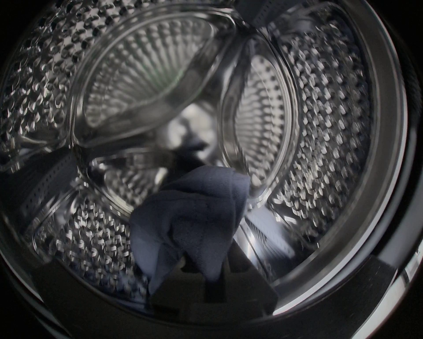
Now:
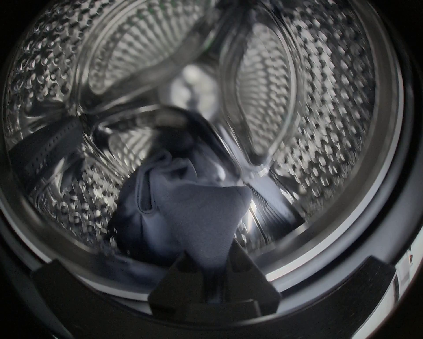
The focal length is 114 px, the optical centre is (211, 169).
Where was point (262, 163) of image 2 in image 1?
[260, 195]
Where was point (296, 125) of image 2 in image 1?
[291, 157]
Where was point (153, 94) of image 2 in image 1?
[152, 134]
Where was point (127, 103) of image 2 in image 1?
[124, 140]
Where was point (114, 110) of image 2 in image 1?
[111, 145]
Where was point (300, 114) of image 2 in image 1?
[296, 145]
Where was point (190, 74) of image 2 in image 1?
[189, 114]
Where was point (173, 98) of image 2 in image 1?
[171, 138]
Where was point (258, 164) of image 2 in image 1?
[255, 196]
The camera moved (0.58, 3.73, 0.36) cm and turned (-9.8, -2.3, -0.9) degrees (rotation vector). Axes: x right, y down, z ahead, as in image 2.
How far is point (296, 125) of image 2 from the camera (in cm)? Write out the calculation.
Match in image 1: (291, 157)
Lens distortion: too large to triangulate
Depth by eye: about 23.0 cm
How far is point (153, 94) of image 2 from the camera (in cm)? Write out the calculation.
Match in image 1: (152, 134)
Lens distortion: too large to triangulate
Depth by eye: about 15.9 cm
